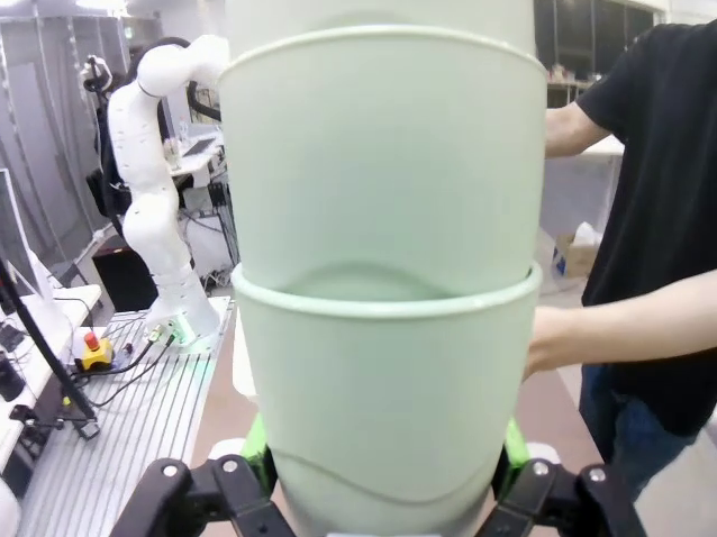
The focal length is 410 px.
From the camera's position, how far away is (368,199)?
0.065 meters

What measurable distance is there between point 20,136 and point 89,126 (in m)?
1.037

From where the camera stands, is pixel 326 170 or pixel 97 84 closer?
pixel 326 170

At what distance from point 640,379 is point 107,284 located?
2.504 meters

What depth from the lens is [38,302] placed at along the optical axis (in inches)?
39.64

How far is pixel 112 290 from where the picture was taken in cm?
211.8

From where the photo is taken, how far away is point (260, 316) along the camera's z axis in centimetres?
7.8

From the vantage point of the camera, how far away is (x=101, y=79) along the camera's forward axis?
180.1cm

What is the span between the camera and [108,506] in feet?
1.939

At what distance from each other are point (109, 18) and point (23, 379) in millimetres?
4684

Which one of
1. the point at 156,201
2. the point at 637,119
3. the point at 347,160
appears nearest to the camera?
the point at 347,160

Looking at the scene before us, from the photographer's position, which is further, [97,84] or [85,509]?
[97,84]

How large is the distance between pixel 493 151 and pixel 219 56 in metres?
0.835

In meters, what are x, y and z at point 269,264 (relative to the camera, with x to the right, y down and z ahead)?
(-0.017, -0.001, 0.075)

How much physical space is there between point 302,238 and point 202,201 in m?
2.647

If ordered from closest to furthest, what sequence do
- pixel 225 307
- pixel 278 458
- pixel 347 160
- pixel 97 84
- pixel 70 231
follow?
pixel 347 160 → pixel 278 458 → pixel 225 307 → pixel 97 84 → pixel 70 231

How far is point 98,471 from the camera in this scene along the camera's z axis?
2.158ft

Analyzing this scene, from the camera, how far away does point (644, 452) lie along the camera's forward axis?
1.812 ft

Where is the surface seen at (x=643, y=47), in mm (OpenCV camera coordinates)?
(405, -322, 416)

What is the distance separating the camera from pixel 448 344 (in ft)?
0.230

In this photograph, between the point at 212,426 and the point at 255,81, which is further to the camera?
the point at 212,426

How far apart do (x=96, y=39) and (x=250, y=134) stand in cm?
500.1

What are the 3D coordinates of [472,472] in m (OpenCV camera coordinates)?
(0.028, 0.049, 0.087)
